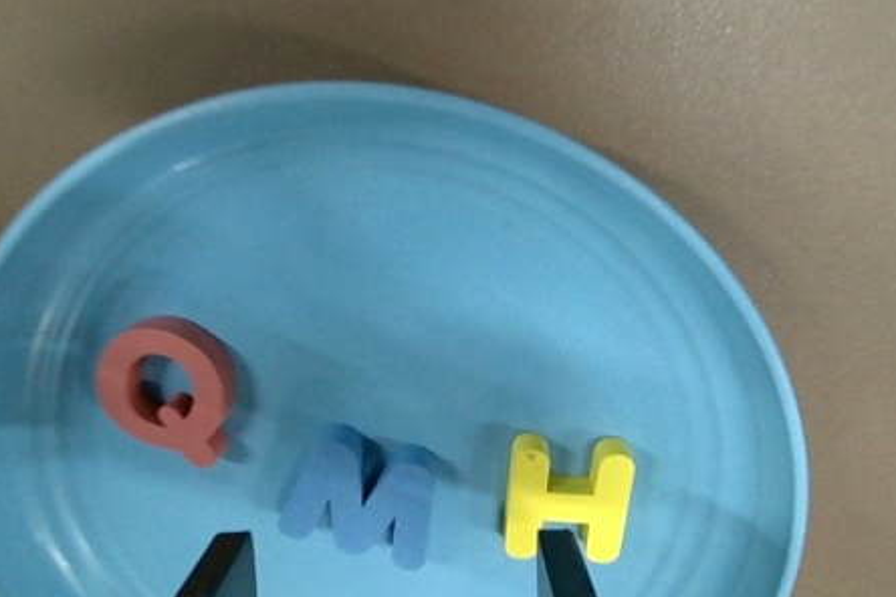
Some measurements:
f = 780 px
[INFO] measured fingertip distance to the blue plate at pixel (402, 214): 7.4 centimeters
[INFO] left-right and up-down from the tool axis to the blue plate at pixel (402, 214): right by 0.1 centimeters, up by 7.2 centimeters
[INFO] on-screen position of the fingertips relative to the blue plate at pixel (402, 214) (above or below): below
